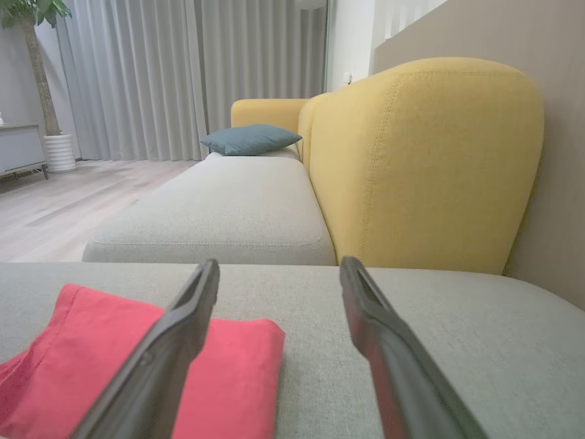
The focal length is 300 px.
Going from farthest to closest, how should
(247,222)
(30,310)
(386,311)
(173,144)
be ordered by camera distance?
(173,144)
(247,222)
(30,310)
(386,311)

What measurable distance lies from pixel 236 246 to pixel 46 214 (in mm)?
1815

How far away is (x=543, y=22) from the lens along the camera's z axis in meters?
0.56

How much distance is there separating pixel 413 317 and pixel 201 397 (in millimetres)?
243

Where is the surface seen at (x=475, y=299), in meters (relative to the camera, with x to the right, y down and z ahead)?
(0.231, 0.101, 0.381)

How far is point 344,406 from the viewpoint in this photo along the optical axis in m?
0.22

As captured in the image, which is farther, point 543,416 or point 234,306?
point 234,306

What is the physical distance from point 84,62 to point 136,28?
2.419 ft

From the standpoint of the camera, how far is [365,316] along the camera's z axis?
8.1 centimetres

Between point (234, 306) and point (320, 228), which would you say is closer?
point (234, 306)

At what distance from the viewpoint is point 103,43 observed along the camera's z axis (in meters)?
3.33

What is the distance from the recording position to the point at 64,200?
6.707 feet

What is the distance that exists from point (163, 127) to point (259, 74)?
1310 millimetres

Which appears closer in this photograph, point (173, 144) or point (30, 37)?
point (30, 37)

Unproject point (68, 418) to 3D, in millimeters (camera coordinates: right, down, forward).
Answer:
(-138, 122, 164)

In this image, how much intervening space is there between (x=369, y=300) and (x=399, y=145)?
466mm

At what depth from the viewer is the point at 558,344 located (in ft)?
1.00

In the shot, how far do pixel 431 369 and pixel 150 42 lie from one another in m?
4.18

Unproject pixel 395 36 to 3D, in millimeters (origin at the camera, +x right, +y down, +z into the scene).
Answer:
(436, -773, 1347)

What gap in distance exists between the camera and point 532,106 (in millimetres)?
493

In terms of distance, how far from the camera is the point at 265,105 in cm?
280.5

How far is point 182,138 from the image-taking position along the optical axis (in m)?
3.69

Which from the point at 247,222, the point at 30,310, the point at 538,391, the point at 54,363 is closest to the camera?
the point at 54,363
